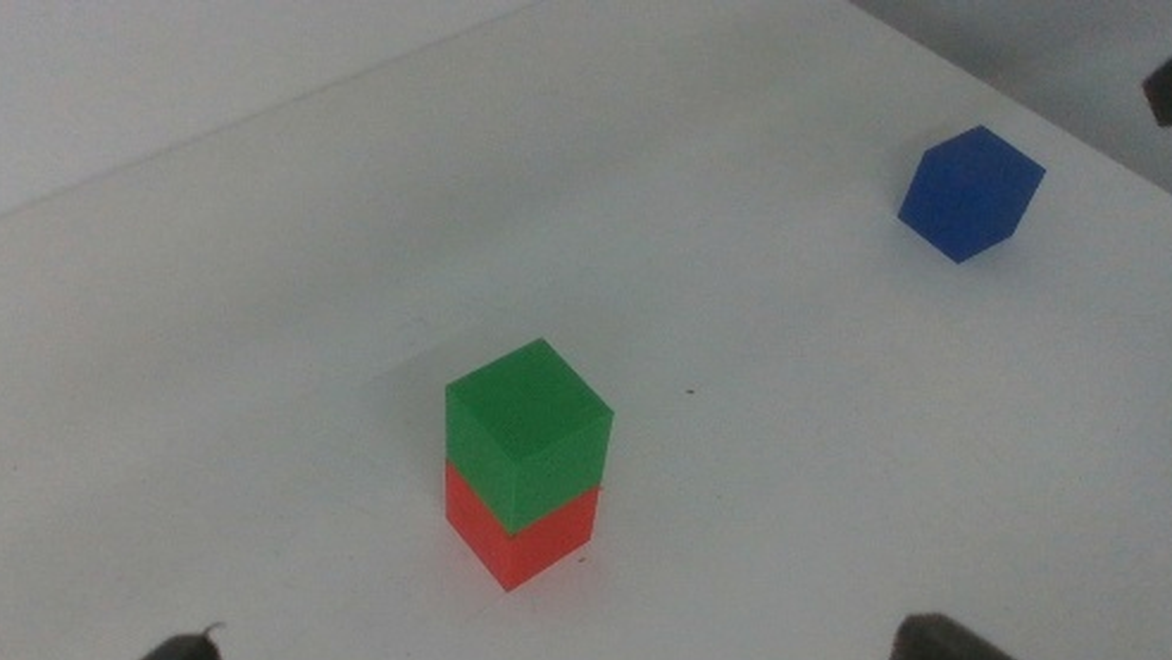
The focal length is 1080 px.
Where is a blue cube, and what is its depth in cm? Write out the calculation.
Location: (973, 191)
Edges: (921, 160), (1015, 226)
Apparent size = √((1015 - 921)² + (226 - 160)²) = 115 px
True size ≈ 7.0 cm
Distance = focal length · true size / apparent size = 1080 · 7.0 / 115 = 65.7 cm
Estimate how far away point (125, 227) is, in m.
0.663
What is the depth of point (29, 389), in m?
0.577
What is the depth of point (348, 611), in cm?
49.8
